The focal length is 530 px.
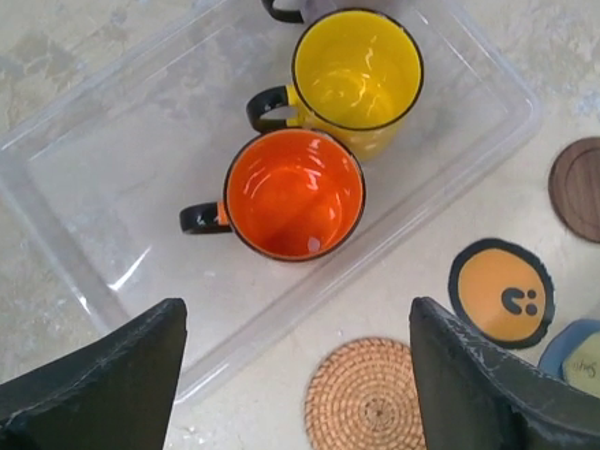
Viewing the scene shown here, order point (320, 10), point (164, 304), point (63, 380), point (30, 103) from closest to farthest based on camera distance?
point (63, 380), point (164, 304), point (320, 10), point (30, 103)

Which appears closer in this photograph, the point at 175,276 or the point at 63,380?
the point at 63,380

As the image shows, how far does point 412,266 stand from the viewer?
16.39 inches

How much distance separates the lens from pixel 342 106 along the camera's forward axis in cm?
42.9

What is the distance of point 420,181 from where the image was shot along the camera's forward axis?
427 mm

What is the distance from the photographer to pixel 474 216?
423 mm

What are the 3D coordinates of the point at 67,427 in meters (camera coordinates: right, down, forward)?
(-0.034, 0.030, 0.080)

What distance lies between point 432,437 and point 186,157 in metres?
0.35

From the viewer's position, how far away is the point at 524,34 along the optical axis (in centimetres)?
44.8

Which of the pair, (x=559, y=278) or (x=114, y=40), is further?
(x=114, y=40)

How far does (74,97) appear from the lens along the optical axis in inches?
17.11

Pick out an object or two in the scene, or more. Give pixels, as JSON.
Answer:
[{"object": "clear plastic tray", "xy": [60, 162]}]

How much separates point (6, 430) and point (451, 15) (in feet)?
1.53

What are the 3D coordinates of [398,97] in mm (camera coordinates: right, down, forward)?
(73, -94, 388)

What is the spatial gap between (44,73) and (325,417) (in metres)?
0.35

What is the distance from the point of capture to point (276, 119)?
39.0 cm

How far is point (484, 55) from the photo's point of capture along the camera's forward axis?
17.49 inches

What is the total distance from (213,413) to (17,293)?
6.86 inches
